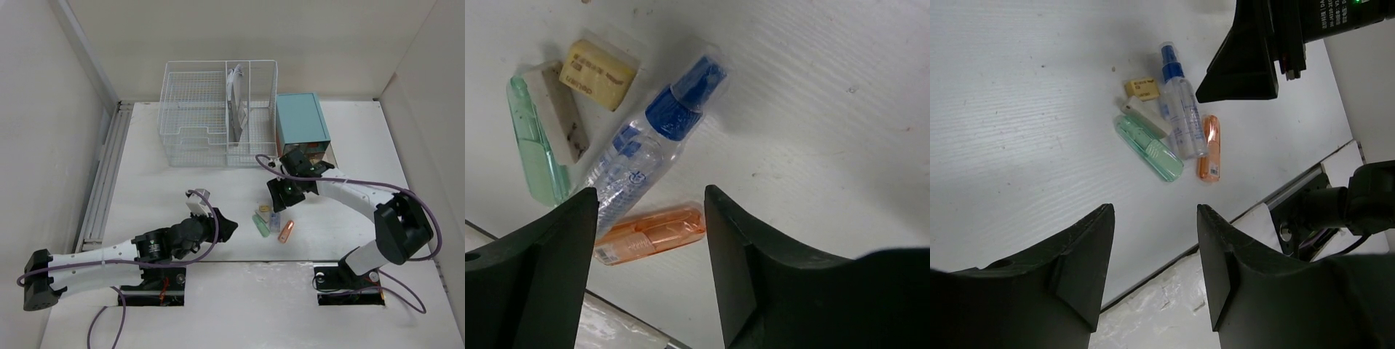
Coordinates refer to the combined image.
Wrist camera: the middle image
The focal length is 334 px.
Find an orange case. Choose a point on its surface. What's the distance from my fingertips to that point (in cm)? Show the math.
Where the fingertips would meet: at (650, 192), depth ≈ 14.9 cm
Orange case: at (653, 234), depth ≈ 21.2 cm
Forward = object depth − fingertip depth = 21.2 − 14.9 = 6.3 cm
Right of the fingertips ≈ -0.1 cm
Down from the fingertips ≈ 3.5 cm
Total distance = √(forward² + right² + down²) = √(6.3² + (-0.1)² + 3.5²) = 7.2 cm
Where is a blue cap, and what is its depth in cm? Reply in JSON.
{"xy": [673, 114], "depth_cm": 15.0}
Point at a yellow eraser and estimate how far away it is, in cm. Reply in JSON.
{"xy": [596, 75], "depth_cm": 16.1}
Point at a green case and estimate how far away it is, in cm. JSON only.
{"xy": [539, 156], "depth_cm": 19.6}
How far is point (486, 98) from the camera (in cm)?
20.0
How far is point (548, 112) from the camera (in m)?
0.17
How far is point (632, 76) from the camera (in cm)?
16.2
